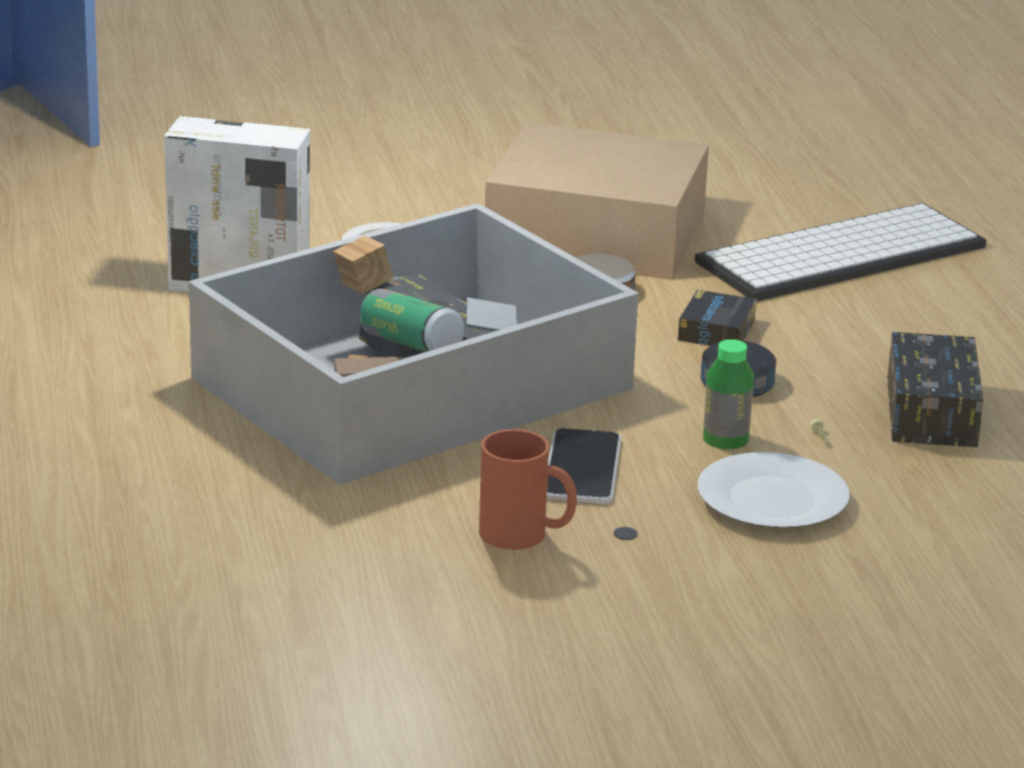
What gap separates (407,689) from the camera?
2.631m

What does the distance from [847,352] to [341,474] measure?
671mm

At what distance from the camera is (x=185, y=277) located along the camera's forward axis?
337.5 centimetres

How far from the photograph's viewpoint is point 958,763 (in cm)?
255.1

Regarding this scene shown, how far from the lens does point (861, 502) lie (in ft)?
9.766

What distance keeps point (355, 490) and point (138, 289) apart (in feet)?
1.827

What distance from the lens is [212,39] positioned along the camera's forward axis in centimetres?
416.3

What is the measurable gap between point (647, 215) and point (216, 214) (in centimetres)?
52.3

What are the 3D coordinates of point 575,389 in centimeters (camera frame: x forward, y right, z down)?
(313.7, 7.1, 0.6)

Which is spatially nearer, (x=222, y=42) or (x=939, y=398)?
(x=939, y=398)

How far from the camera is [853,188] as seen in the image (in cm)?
373.6

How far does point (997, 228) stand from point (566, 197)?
0.590m

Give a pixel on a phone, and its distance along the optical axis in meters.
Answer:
(584, 464), 3.015 meters

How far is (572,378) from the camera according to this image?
3128mm

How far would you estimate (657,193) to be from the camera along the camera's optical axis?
3.447 meters

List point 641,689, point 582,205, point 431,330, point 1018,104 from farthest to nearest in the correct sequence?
point 1018,104
point 582,205
point 431,330
point 641,689

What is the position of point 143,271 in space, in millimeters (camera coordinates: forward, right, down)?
(3434, -449, -137)

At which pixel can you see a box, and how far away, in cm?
(233, 196), 331.6 cm

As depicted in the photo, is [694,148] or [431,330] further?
[694,148]
